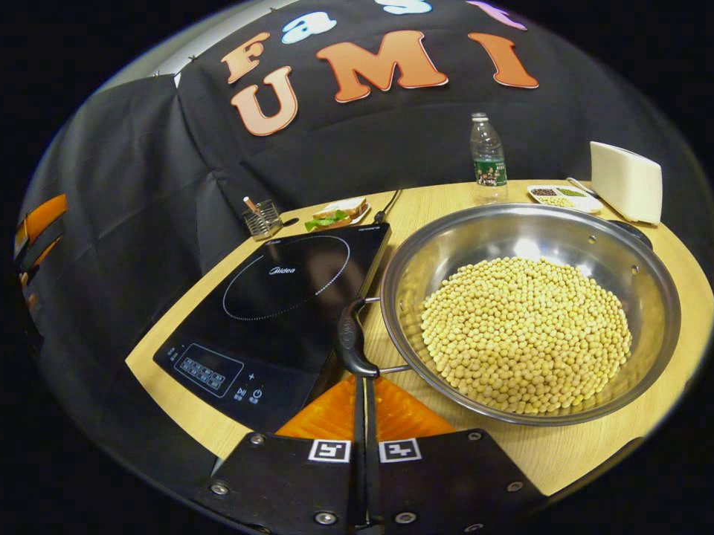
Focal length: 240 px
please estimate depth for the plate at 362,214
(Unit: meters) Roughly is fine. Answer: 0.56 meters, roughly.
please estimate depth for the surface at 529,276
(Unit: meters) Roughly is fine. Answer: 0.22 meters, roughly.
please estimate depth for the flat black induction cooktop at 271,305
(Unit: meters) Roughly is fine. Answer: 0.26 meters, roughly.
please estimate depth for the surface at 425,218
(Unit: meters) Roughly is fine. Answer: 0.47 meters, roughly.
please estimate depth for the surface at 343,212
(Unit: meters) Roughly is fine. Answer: 0.51 meters, roughly.
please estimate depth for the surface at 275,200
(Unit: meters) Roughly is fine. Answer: 0.96 meters, roughly.
